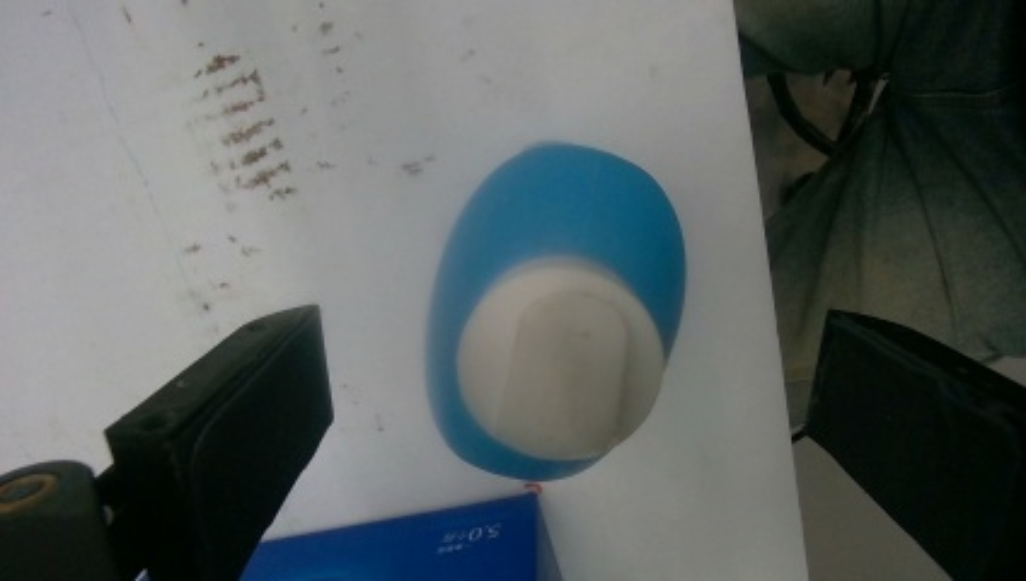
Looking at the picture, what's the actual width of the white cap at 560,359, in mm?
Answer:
30 millimeters
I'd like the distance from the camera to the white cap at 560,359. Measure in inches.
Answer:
2.9 inches
